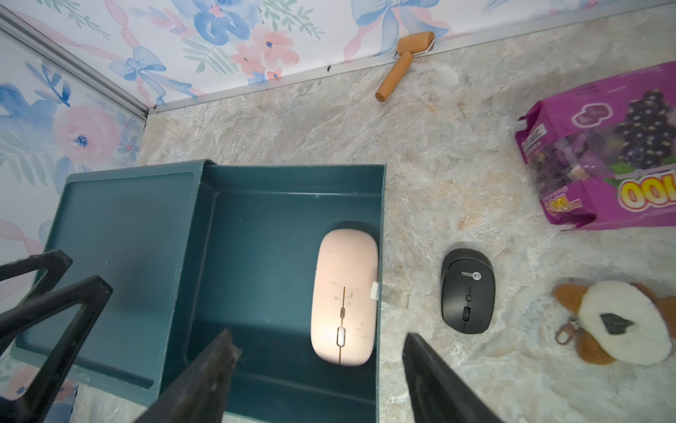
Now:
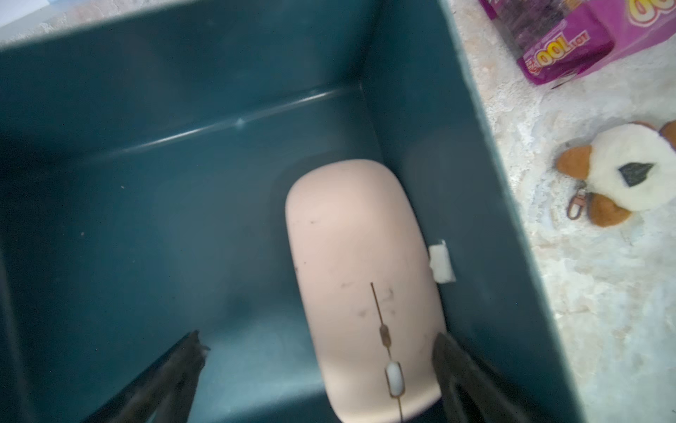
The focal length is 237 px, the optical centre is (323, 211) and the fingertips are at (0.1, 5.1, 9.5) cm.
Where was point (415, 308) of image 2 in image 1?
[360, 306]
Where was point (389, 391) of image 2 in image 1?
[337, 341]
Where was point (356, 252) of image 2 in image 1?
[343, 271]
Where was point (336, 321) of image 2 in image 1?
[323, 297]
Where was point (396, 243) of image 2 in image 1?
[363, 275]
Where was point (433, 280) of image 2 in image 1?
[370, 297]
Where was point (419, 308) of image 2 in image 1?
[362, 307]
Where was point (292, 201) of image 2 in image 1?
[325, 239]
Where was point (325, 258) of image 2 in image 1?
[329, 268]
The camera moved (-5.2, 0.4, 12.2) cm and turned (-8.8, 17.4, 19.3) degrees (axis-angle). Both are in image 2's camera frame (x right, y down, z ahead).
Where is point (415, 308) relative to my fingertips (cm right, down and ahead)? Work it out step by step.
In image 1: (360, 306)
Lens distortion: small
With the camera's turn undone = (360, 306) rotated by (8.8, -17.4, -19.3) degrees = (310, 260)
Shift in x = 310 - 415 = -105 px
Pixels from centre = 310 - 323 = -13 px
Depth = (focal length * move right - pixels from centre * move ahead) / shift = (237 * (-5.2) - (-13) * 12.2) / (-105) = (-1232.4 - (-158.6)) / (-105) = -1073.8 / (-105) = 10.2 cm
Right of the camera: about 4.0 cm
Down from the camera: about 3.9 cm
From the fingertips = (right, down, depth) - fingertips = (4.0, 3.9, 10.2) - (0.1, 5.1, 9.5) = (3.9, -1.2, 0.7) cm
Between the fingers? maybe
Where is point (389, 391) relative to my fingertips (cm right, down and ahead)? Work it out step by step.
In image 1: (337, 341)
Lens distortion: small
With the camera's turn undone = (337, 341) rotated by (8.8, -17.4, -19.3) degrees = (301, 298)
Shift in y = 298 - 391 = -93 px
Pixels from centre = 298 - 211 = 87 px
Depth = (focal length * move down - pixels from centre * move ahead) / shift = (237 * 0.4 - 87 * 12.2) / (-93) = (94.8 - 1061.4) / (-93) = -966.6 / (-93) = 10.4 cm
Right of the camera: about 2.9 cm
Down from the camera: about 7.4 cm
From the fingertips = (right, down, depth) - fingertips = (2.9, 7.4, 10.4) - (0.1, 5.1, 9.5) = (2.8, 2.3, 0.9) cm
Between the fingers? no
